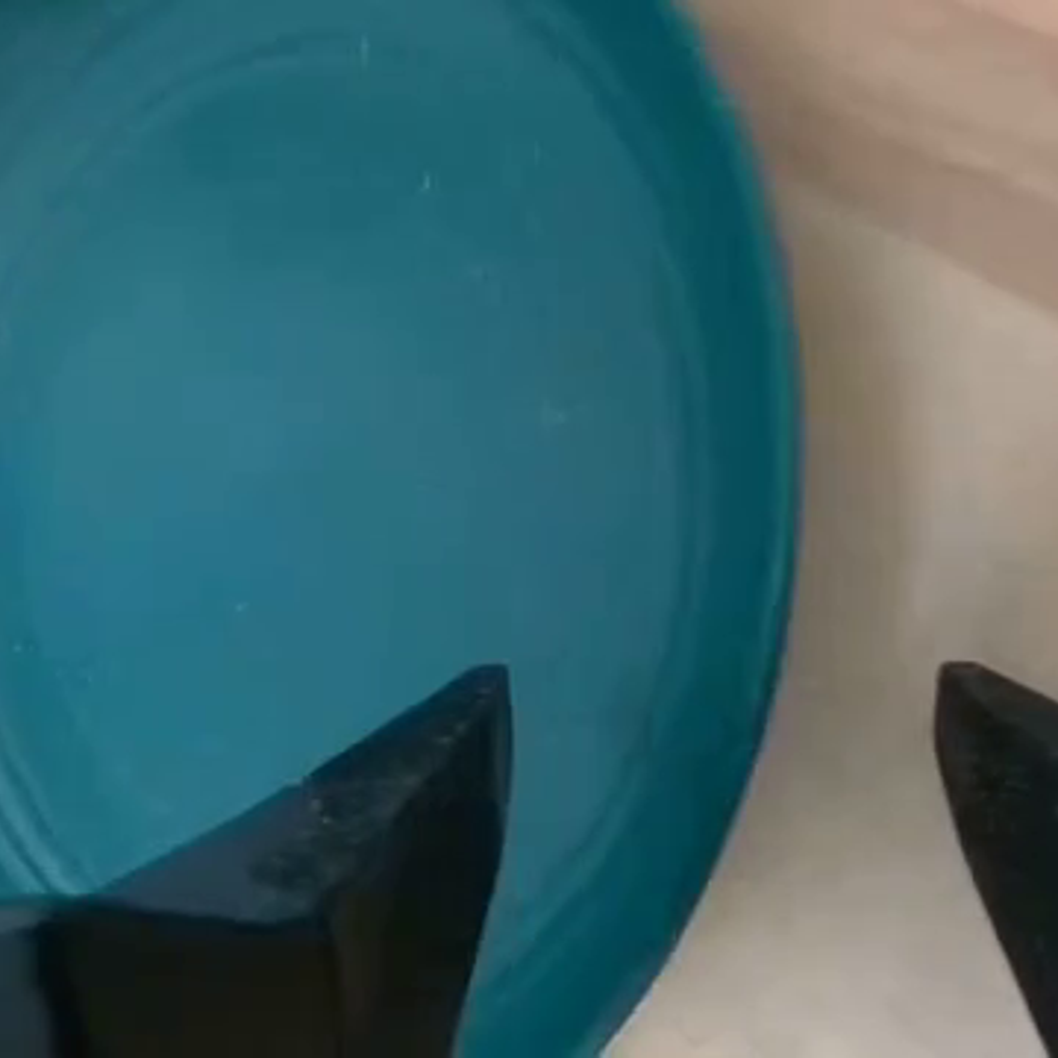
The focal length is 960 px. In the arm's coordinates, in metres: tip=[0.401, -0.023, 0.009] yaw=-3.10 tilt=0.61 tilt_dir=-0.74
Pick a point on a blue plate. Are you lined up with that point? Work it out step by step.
Blue plate: at (271, 392)
Where the gripper would land if lowered straight down: (762, 685)
Offset right in the image ≈ -0.081 m
Offset up in the image ≈ 0.042 m
Image right, in the arm's axes = (cos(yaw), sin(yaw)) = (cos(-3.10), sin(-3.10)) = (-0.999, -0.042)
Image up, in the arm's axes = (-sin(yaw), cos(yaw)) = (0.042, -0.999)
Move = offset right × image right + offset up × image up = -0.081 × (-0.999, -0.042) + 0.042 × (0.042, -0.999) = (0.083, -0.039) m
Target = tip + move = (0.401, -0.023) + (0.083, -0.039) = (0.484, -0.062) m
Distance to move = √(0.083² + (-0.039)²) = 0.092 m
Lined up (within 0.02 m)? 0.092 ≥ 0.02, so no
